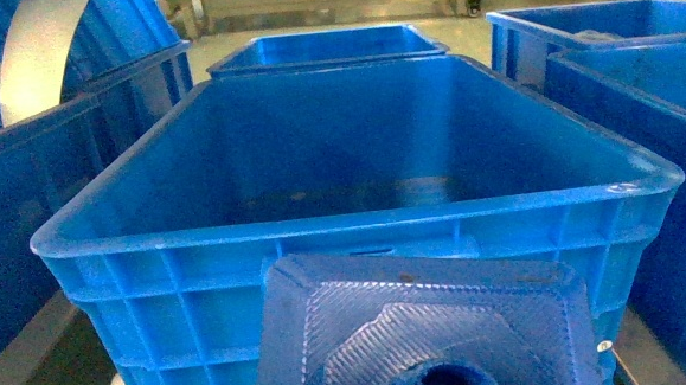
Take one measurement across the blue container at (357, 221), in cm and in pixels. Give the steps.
Actual size ≈ 30.8 cm
Edges: (75, 304), (630, 142)
Size in the image = sqrt((630 - 75)^2 + (304 - 142)^2) = 578 px
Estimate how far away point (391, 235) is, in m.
0.215
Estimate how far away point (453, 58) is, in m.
0.572
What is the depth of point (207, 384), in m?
0.264
